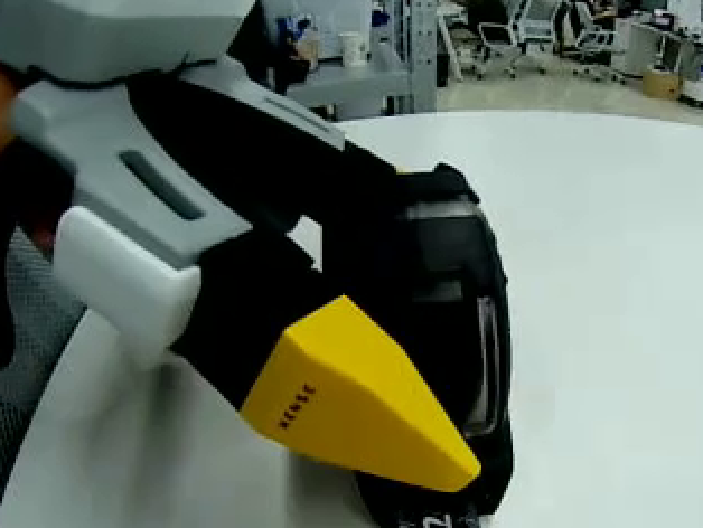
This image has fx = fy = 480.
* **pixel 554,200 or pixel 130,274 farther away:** pixel 554,200
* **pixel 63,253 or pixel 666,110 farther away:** pixel 666,110
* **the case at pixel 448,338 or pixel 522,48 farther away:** pixel 522,48
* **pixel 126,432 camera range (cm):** 17.4
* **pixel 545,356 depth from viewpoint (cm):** 17.8
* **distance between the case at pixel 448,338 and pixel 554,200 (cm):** 23.4
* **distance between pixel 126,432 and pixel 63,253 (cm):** 11.6
